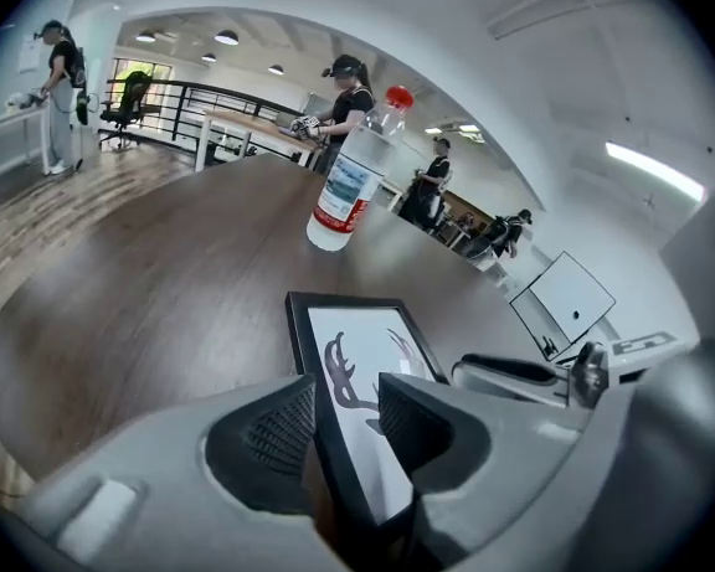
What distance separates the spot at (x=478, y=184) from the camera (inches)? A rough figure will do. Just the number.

140

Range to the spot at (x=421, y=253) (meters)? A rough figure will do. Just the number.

0.48

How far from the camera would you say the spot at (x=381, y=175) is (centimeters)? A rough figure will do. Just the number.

20

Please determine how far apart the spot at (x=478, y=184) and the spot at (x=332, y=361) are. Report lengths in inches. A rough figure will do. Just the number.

197

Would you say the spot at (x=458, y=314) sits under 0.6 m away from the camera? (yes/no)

Yes.

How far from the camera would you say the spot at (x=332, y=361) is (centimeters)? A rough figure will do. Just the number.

14

